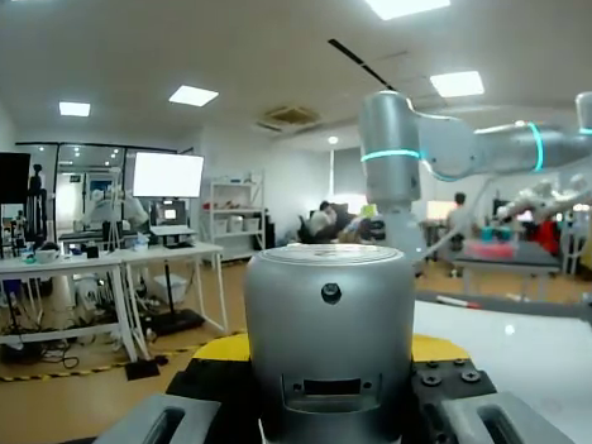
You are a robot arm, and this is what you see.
Q1. point 468,343 further from lens than point 504,41
A1. no

Q2. distance point 209,27 and point 477,34
Give it in centimetres.
A2. 242 cm

Q3. Can you tell how far point 224,74 is from the camera (centimetres)?
A3. 283 cm

